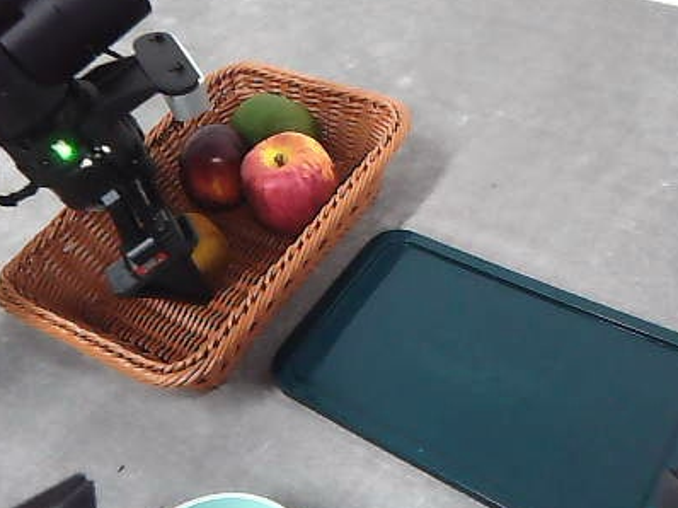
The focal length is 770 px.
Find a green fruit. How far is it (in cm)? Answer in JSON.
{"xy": [270, 115], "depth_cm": 60.2}
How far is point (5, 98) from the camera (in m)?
0.402
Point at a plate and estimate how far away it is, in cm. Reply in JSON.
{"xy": [499, 386], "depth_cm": 49.8}
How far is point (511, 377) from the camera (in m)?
0.500
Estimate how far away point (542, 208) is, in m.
0.592
